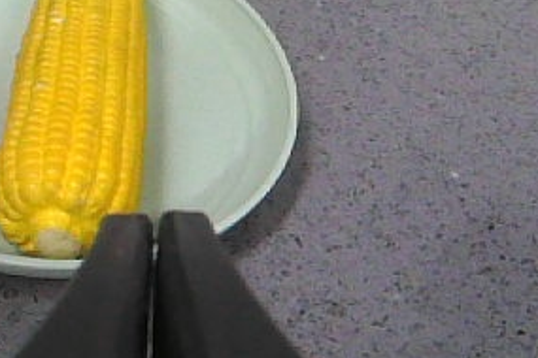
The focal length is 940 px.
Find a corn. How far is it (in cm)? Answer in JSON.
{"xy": [68, 159], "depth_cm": 30.2}
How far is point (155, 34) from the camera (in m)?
0.394
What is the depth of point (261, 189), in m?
0.308
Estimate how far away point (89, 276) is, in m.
0.099
